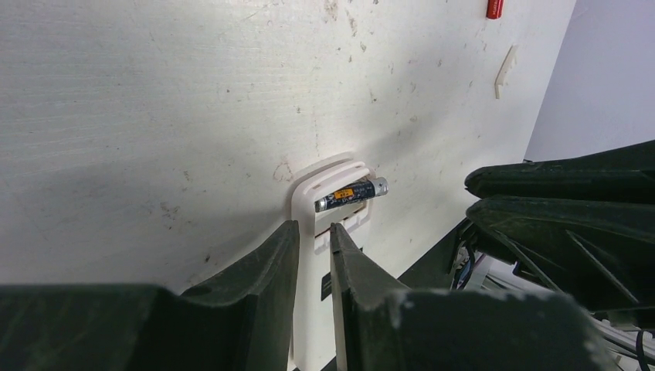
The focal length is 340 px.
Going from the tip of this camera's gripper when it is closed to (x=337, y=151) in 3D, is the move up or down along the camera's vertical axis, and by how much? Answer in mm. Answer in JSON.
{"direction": "up", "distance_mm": 37}

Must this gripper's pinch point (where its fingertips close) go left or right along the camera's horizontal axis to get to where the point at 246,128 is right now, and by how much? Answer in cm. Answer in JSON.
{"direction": "left", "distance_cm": 2.6}

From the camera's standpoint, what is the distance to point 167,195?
0.371 ft

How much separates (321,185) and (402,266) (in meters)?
0.195

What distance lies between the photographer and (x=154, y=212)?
11.1cm

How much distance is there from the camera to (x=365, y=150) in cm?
19.9

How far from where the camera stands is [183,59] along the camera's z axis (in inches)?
4.02

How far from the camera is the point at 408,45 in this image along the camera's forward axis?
0.198 meters

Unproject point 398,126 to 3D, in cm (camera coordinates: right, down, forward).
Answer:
(4.8, -4.2, 22.1)

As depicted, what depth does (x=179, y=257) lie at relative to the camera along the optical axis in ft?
0.409

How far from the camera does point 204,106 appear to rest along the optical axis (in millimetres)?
112

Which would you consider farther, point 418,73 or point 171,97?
point 418,73

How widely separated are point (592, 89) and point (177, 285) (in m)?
0.758

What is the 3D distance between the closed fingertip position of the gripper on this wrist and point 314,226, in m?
0.005

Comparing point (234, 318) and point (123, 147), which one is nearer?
point (234, 318)

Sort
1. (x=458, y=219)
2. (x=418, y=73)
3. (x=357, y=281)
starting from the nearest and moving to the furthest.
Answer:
(x=357, y=281) → (x=418, y=73) → (x=458, y=219)

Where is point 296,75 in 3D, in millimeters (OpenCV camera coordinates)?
(-12, -47, 139)

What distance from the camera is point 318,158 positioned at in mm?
169

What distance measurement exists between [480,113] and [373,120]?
0.666 feet

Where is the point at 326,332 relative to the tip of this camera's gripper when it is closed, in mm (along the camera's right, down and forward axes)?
(6, 69, 52)

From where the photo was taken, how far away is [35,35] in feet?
0.248

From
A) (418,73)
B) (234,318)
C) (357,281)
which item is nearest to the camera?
(234,318)

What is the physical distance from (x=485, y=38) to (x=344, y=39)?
0.196 m

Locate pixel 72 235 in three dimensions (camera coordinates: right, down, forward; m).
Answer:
(-0.072, 0.013, 0.095)

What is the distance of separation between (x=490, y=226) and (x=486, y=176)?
0.072 feet

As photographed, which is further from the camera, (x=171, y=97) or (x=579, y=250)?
(x=579, y=250)

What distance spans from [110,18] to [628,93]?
2.531 ft
